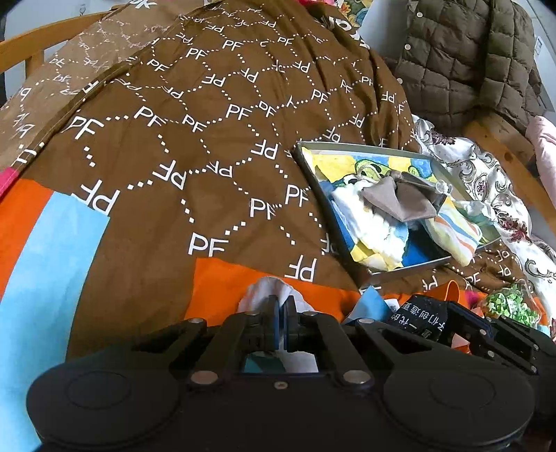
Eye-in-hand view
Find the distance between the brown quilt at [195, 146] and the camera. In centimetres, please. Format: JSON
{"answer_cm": 26.5}
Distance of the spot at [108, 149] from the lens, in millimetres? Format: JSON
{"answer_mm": 168}
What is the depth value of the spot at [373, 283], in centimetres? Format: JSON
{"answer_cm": 27.9}
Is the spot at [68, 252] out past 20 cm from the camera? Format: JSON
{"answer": false}
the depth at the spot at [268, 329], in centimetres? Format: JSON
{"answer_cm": 10.4}
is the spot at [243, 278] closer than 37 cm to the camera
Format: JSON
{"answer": true}
